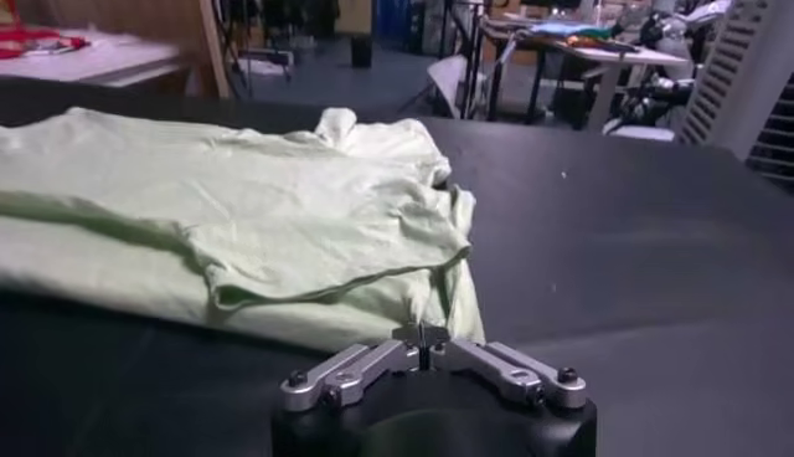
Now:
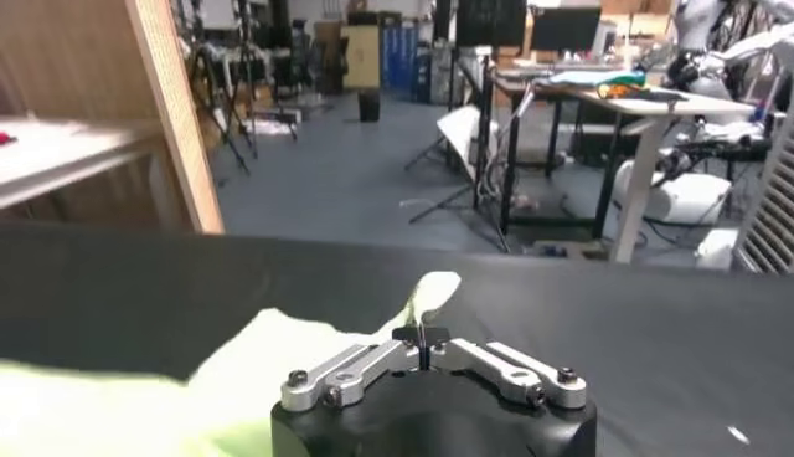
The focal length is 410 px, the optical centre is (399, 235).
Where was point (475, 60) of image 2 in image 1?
[466, 7]
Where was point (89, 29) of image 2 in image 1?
out of view
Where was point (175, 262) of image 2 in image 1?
[267, 112]
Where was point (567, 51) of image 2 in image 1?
[555, 7]
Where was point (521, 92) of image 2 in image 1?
[505, 40]
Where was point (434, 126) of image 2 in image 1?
[424, 73]
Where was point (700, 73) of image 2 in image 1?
[664, 34]
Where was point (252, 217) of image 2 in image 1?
hidden
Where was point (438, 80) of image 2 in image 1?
[430, 29]
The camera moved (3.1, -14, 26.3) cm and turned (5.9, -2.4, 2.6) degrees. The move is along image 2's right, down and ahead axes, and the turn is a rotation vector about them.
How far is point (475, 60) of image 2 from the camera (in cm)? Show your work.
Match in image 1: (466, 7)
Lens distortion: small
Corrected for the turn = (466, 7) rotated by (-5.9, 2.4, -2.6) degrees = (471, 55)
Parallax in y = 55 - 60 = -5 px, too small to triangulate
Estimated depth ~ 329.1 cm
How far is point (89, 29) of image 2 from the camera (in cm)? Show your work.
Match in image 1: out of view, so can't triangulate
Estimated depth ~ 114.4 cm
